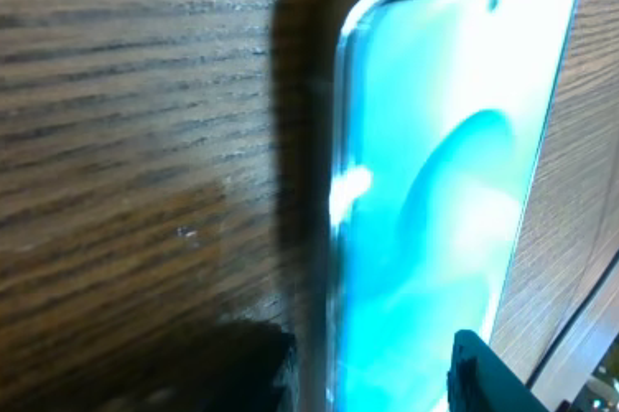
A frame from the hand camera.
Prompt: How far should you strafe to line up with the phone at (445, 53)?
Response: It comes to 1.2 cm to the right.

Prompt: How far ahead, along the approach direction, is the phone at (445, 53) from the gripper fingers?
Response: 1.0 cm forward.

